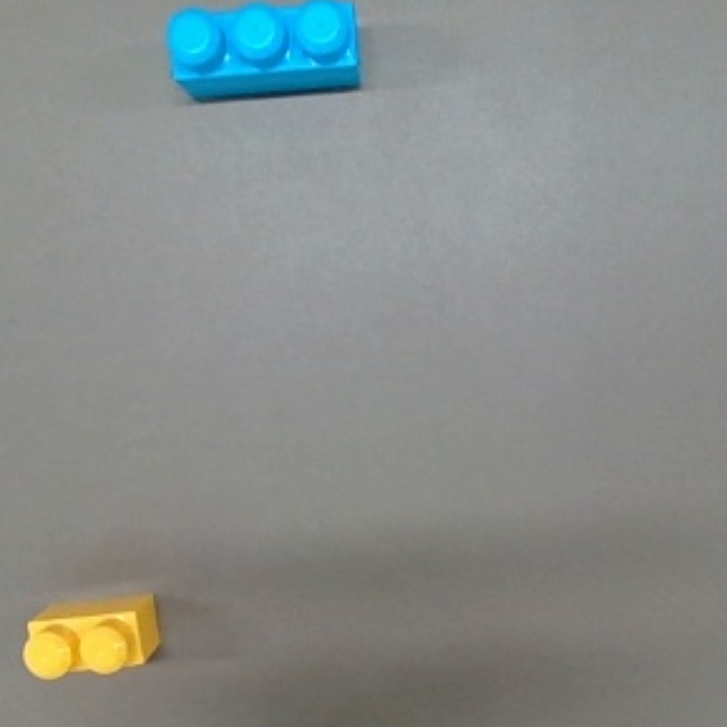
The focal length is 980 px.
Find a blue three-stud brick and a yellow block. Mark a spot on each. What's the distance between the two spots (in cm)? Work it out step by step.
Blue three-stud brick: pixel (257, 49), depth ~ 47.7 cm
Yellow block: pixel (79, 635), depth ~ 53.1 cm
Offset in the image plane ~ 31.4 cm
Depth offset = 53.1 - 47.7 = 5.4 cm
Total distance = sqrt(offset in the image plane**2 + depth offset**2) = sqrt(31.4**2 + 5.4**2) = 31.9 cm
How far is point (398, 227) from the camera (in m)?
0.534
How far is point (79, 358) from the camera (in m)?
0.550
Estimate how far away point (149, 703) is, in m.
0.580
